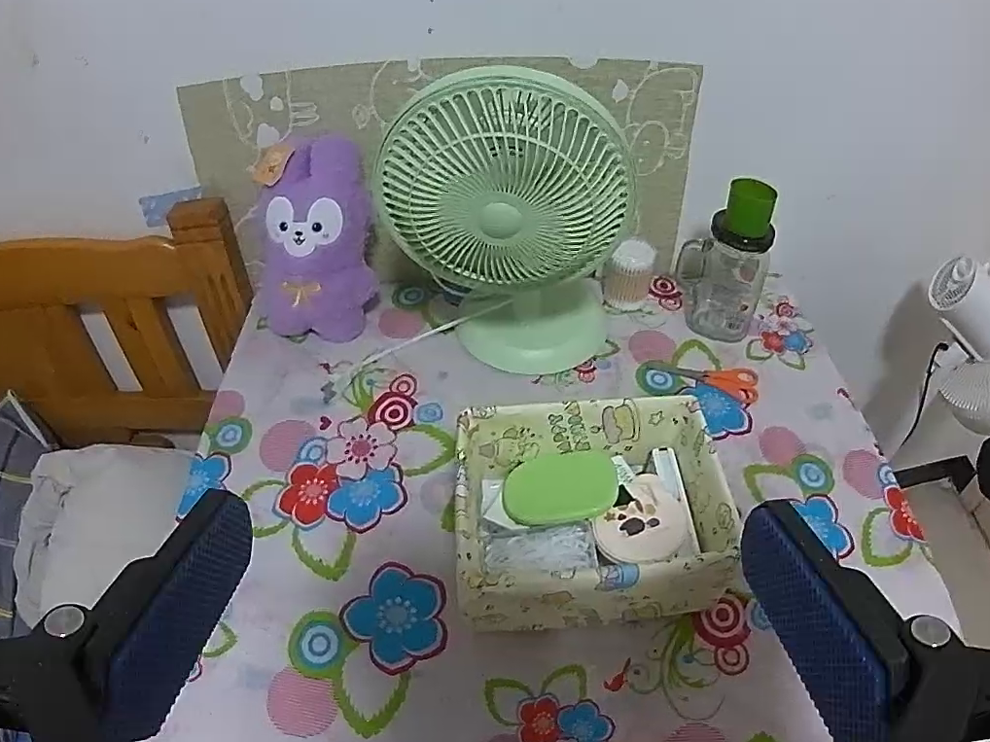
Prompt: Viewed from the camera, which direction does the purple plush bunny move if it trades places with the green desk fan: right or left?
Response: right

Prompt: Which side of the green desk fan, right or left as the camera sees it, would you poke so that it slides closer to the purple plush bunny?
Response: right

